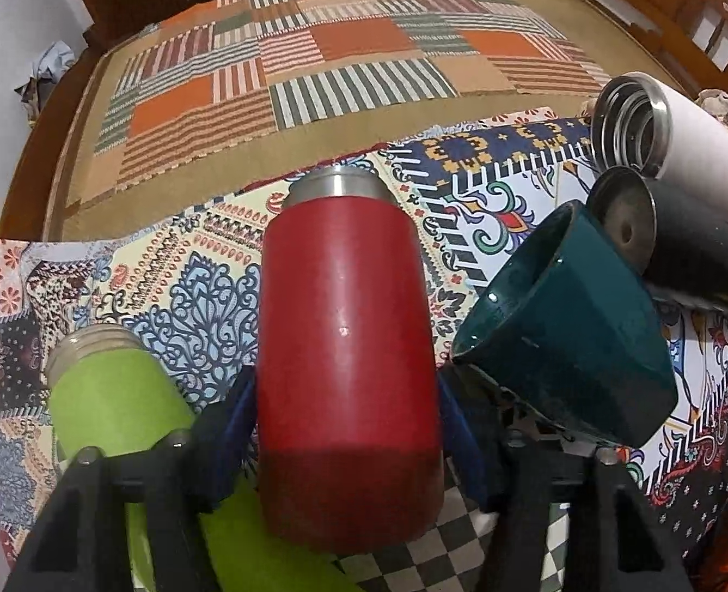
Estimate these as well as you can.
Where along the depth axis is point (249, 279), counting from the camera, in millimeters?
160 millimeters
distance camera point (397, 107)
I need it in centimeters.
44.6 centimeters
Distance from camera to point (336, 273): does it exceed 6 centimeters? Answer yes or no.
Yes
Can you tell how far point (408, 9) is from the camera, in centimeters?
57.5 centimeters
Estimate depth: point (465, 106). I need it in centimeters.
44.9 centimeters
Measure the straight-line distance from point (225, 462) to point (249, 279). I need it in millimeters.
102 millimeters
